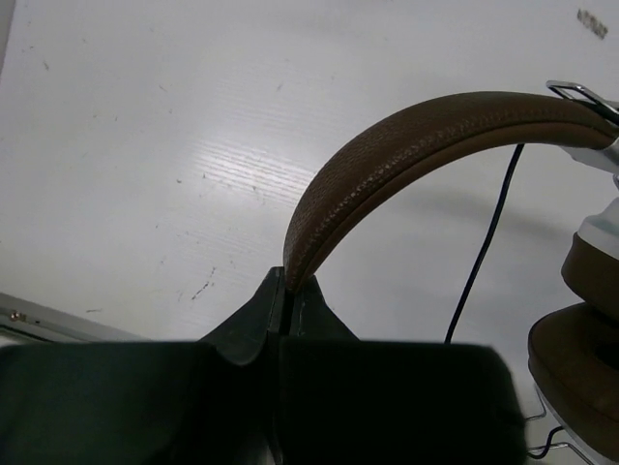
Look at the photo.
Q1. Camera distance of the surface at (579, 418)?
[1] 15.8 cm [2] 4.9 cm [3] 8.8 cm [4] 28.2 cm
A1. [1]

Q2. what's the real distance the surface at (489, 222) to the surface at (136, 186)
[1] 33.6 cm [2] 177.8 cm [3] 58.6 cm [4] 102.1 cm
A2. [1]

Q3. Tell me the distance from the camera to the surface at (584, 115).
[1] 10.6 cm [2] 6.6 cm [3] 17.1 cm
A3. [1]

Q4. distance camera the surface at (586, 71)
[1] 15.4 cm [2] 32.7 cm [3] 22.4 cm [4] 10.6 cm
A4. [2]

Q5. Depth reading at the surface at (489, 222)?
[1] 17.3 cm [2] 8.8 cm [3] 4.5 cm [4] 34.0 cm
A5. [4]

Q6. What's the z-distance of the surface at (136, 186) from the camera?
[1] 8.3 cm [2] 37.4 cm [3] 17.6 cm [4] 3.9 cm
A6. [2]

